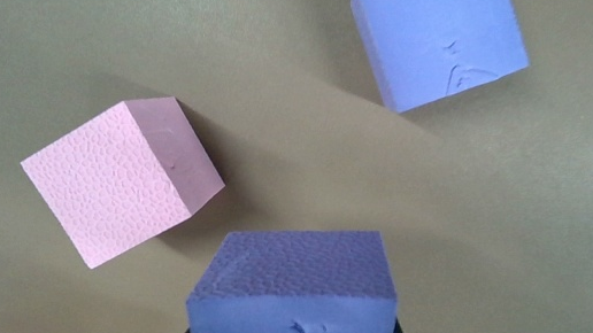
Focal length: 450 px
Q1. To grasp the pink foam cube at pixel (123, 180), what opening width is needed?
A. 26 mm
B. 46 mm
C. 82 mm
A1. C.

